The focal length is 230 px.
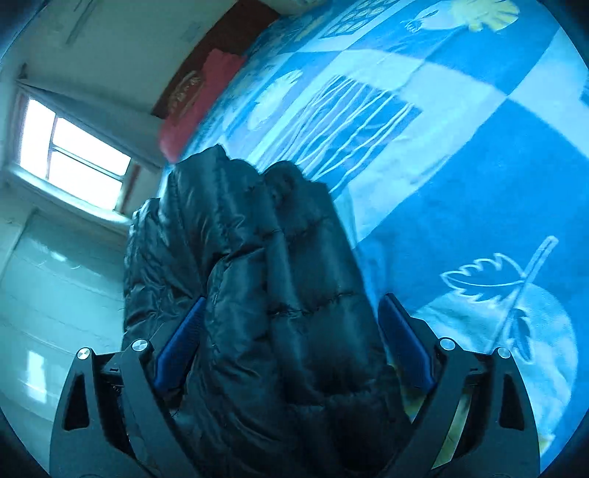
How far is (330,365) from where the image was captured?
0.281 ft

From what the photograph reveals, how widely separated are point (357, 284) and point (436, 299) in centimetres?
3.7

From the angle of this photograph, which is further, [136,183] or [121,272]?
[121,272]

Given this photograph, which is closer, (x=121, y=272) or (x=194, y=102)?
(x=194, y=102)

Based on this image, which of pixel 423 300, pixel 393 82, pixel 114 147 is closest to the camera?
pixel 423 300

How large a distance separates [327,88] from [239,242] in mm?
196

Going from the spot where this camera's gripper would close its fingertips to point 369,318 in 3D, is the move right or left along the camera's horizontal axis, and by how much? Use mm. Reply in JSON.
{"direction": "right", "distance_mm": 31}

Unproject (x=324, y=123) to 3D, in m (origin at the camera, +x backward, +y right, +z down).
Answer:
(-0.187, 0.027, -0.106)

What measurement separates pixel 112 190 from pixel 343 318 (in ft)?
8.411

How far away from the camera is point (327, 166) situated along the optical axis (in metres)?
0.166

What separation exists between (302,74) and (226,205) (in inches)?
10.83

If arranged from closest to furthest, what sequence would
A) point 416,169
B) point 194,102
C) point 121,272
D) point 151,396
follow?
point 151,396
point 416,169
point 194,102
point 121,272

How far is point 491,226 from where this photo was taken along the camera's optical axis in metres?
0.071

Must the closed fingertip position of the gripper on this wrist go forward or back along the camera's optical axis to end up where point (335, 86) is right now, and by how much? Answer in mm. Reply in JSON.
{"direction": "forward", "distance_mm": 67}

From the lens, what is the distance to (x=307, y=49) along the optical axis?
1.045 ft

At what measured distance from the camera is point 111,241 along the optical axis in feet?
6.270

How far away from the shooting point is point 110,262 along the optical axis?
1.889 meters

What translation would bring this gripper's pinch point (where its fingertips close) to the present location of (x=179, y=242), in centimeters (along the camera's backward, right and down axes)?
(-1.6, -8.2, -3.4)

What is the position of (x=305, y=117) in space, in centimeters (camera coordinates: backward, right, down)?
(-21.9, 1.1, -13.0)

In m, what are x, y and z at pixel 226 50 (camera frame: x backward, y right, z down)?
(-1.077, -0.462, -1.265)

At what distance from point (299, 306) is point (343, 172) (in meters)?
0.095

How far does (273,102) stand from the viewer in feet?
1.030

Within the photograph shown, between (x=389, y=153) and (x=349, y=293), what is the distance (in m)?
0.088

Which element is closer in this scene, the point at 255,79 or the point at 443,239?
the point at 443,239

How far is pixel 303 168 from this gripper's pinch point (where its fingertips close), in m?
0.113

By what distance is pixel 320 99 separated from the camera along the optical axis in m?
0.209

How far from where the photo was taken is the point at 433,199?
9.7 centimetres
